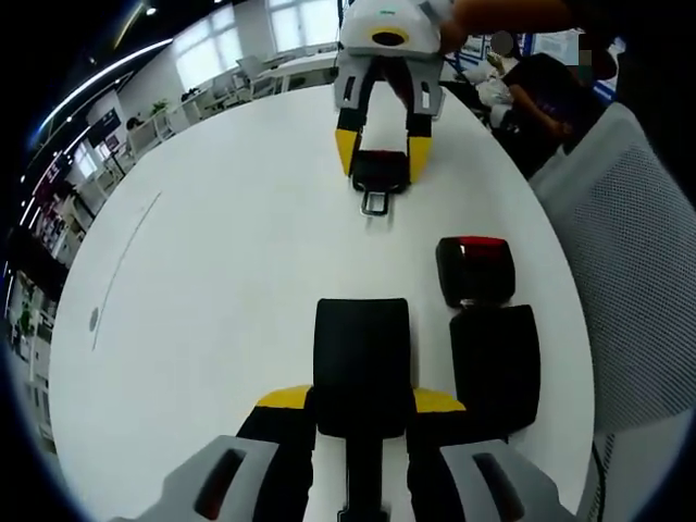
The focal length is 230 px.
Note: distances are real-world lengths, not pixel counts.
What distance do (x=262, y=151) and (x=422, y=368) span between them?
32.9cm

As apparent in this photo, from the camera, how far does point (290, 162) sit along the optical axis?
251 mm

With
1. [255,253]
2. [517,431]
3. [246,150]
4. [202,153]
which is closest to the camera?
[517,431]

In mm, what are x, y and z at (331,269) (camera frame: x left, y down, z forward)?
(20, -7, 173)

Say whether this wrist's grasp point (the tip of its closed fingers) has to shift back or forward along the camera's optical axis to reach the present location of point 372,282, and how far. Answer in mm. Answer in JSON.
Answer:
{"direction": "forward", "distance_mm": 50}

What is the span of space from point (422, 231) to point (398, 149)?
0.13 m

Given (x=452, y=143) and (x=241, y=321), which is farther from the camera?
(x=452, y=143)

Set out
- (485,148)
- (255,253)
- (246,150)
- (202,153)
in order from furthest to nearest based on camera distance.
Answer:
(202,153), (246,150), (485,148), (255,253)

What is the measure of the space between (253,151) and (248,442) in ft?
1.15

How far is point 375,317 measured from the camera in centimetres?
11.8

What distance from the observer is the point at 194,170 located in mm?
288

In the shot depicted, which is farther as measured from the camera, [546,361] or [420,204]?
[420,204]

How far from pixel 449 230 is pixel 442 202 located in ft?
0.11

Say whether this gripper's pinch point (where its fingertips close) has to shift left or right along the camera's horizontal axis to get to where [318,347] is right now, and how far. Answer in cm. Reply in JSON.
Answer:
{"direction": "left", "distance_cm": 2.4}

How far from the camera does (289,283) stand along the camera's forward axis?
0.17 metres

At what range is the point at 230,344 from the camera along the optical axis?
149mm

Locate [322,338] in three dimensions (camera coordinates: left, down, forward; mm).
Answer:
(18, 31, 115)

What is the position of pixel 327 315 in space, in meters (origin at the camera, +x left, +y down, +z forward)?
(0.016, 0.020, 0.120)

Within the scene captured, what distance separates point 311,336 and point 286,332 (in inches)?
0.73

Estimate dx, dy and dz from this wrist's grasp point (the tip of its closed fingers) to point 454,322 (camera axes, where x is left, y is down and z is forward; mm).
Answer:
(-54, -32, 15)

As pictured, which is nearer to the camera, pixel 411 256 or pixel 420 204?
pixel 411 256

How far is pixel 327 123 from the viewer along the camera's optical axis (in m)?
0.30

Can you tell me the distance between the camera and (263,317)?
0.518 ft

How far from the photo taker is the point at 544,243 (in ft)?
0.57

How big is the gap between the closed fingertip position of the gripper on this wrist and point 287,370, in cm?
5.5

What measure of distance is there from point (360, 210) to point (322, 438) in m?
0.17

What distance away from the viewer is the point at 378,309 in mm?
120
